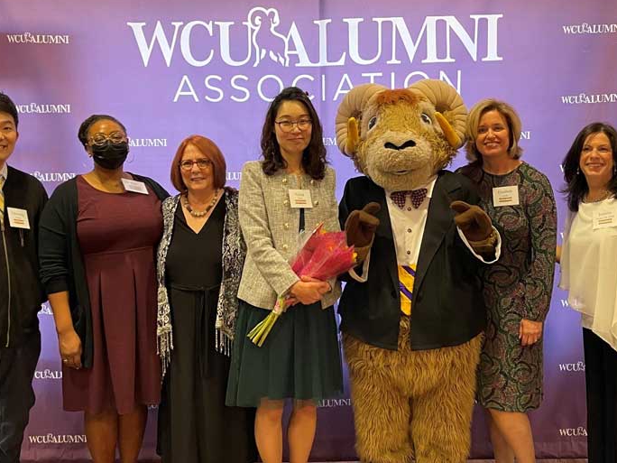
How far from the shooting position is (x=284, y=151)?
7.55 feet

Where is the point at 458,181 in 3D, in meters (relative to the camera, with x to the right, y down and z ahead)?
(0.53, -0.18, 2.32)

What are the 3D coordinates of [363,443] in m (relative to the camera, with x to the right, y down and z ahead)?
(0.20, 0.78, 2.44)

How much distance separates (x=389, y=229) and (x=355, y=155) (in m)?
0.30

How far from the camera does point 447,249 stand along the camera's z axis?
2.30 metres

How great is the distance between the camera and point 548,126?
281 centimetres

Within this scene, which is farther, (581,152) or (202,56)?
(202,56)

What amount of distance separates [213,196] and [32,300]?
2.44ft

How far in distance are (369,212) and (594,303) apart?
848 mm

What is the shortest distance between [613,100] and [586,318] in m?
1.00

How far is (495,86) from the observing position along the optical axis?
9.21 ft

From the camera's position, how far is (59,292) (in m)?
2.34

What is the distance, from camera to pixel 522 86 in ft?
9.19

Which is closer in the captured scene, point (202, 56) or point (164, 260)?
point (164, 260)

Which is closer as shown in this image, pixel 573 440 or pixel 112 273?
pixel 112 273

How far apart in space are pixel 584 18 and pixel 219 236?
5.83 feet

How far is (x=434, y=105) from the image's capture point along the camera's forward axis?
7.77ft

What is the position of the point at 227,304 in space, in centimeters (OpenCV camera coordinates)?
(-29, 26, 236)

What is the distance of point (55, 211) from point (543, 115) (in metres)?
2.01

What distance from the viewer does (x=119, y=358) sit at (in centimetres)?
240

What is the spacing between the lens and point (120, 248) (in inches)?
93.4
